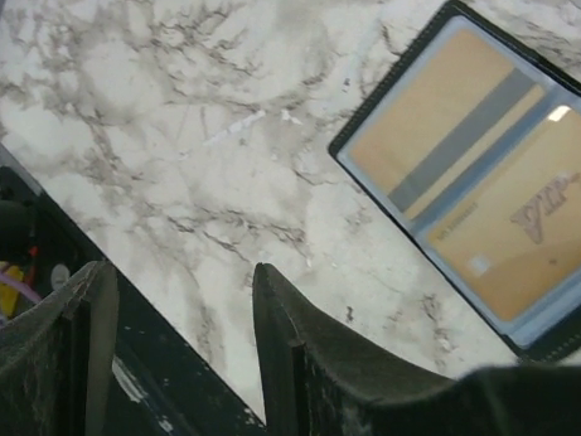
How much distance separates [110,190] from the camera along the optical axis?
46.2 cm

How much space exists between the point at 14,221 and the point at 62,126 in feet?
0.344

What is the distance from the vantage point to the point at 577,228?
250 millimetres

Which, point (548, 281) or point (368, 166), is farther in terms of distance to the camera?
point (368, 166)

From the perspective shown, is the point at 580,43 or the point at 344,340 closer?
the point at 344,340

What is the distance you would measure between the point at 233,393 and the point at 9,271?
1.083 ft

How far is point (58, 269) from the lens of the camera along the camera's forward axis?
1.612 feet

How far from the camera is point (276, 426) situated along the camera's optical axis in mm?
116

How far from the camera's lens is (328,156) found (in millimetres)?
336

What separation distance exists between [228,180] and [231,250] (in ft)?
0.159

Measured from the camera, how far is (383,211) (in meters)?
0.304

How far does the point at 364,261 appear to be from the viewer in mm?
317

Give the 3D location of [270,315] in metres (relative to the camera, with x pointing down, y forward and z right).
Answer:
(0.022, 0.123, -0.005)

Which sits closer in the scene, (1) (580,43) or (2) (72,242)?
(1) (580,43)

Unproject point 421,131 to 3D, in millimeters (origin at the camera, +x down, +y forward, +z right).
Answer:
(-44, 292, 65)

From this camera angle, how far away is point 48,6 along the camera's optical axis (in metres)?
0.554

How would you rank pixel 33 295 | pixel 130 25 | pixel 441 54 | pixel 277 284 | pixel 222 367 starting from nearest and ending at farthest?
1. pixel 277 284
2. pixel 441 54
3. pixel 222 367
4. pixel 130 25
5. pixel 33 295

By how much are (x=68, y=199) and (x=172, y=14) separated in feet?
0.659

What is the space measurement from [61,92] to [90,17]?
0.081m

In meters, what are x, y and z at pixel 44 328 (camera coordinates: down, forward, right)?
(0.019, 0.090, -0.043)

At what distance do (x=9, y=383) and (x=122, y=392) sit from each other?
38.9 centimetres

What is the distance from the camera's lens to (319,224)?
335 millimetres

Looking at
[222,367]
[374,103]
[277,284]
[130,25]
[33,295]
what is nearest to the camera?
[277,284]
